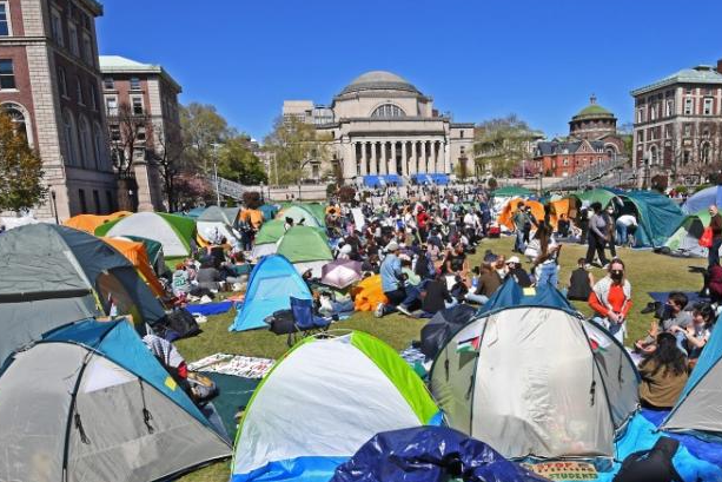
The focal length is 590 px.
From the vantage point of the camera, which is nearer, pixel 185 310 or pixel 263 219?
pixel 185 310

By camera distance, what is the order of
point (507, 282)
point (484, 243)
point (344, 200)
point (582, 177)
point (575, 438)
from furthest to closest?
point (582, 177)
point (344, 200)
point (484, 243)
point (507, 282)
point (575, 438)

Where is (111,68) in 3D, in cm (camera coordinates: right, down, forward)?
(-2251, -1552, 5879)

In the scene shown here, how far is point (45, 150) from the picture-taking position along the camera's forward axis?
3701cm

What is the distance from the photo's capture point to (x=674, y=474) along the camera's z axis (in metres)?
4.66

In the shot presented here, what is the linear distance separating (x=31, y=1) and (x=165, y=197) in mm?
20476

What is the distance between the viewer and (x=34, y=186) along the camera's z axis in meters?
28.9

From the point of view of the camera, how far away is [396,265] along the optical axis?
12533mm

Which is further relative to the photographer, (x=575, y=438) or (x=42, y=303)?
(x=42, y=303)

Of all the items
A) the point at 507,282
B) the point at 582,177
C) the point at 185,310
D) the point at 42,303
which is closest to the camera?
the point at 507,282

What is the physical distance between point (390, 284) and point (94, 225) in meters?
12.8

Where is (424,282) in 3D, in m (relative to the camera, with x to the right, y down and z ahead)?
(1.42, 0.91, 12.74)

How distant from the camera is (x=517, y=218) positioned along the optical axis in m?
21.3

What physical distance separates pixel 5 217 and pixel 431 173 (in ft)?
174

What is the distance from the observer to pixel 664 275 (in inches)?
575

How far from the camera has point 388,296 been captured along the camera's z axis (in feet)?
40.3

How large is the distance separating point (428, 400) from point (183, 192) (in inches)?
2200

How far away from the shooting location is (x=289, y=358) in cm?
595

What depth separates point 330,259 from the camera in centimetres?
1571

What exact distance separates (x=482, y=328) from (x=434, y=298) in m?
5.36

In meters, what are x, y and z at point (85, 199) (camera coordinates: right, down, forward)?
(-17.42, -2.47, 40.55)

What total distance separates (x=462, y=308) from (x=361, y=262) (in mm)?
5644

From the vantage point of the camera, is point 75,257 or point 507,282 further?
point 75,257
